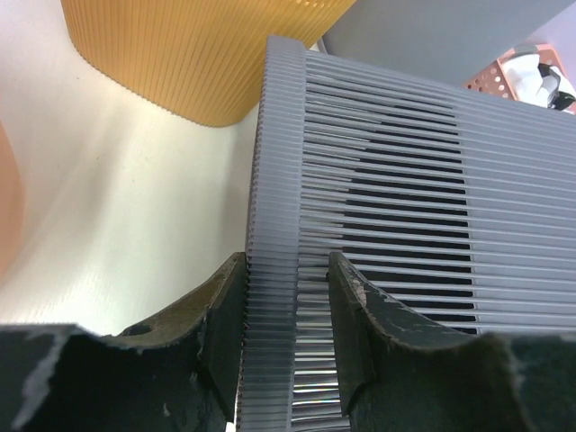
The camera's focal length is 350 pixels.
the yellow bin near column 189, row 54 less than 31 cm from the end effector fingertips
Write 1 for yes and 0 for no.
1
